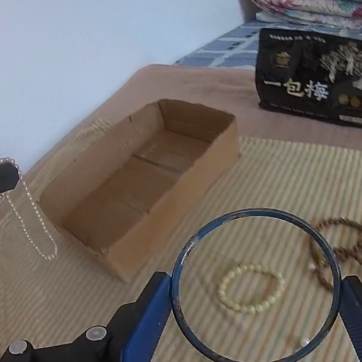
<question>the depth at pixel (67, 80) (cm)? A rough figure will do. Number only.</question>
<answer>60</answer>
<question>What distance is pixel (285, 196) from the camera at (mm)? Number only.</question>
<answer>341</answer>
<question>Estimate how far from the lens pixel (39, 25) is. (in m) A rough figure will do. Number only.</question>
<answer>0.49</answer>
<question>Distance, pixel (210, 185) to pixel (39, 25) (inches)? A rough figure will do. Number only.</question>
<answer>19</answer>
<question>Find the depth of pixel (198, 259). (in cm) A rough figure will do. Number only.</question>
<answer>31</answer>
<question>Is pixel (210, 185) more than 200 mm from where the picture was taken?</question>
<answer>yes</answer>
